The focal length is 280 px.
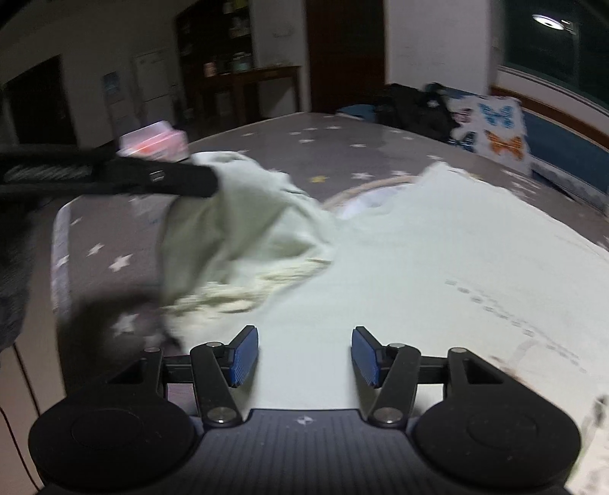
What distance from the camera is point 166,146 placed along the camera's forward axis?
1.435 feet

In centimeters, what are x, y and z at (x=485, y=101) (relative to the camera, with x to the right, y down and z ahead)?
(104.7, -93.6, 118.3)

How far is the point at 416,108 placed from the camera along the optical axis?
4.306 feet

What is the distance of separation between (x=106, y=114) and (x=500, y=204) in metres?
4.93

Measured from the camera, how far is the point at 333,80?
221.3 cm

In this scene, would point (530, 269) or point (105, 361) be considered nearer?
point (105, 361)

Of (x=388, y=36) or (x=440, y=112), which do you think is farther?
(x=388, y=36)

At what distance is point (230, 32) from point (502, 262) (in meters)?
4.03

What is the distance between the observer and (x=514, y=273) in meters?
0.21

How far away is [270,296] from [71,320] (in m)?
0.20

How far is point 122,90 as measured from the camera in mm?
3056

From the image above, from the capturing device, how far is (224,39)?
2761 mm

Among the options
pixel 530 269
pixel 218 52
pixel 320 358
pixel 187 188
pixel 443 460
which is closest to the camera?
pixel 443 460

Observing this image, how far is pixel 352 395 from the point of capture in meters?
0.15

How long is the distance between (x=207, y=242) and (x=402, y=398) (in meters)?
0.16

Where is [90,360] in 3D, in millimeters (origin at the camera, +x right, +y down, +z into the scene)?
(-170, 76, 165)

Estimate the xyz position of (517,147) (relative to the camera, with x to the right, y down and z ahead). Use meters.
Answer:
(1.138, -0.620, 1.100)

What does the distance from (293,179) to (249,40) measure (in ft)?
11.27

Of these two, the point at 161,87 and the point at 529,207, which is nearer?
the point at 529,207

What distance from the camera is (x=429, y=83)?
159.3cm

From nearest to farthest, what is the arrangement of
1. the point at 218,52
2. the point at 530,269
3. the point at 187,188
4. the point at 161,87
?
the point at 187,188
the point at 530,269
the point at 218,52
the point at 161,87

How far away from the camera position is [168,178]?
13.4cm

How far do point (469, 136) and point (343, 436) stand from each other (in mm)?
1615
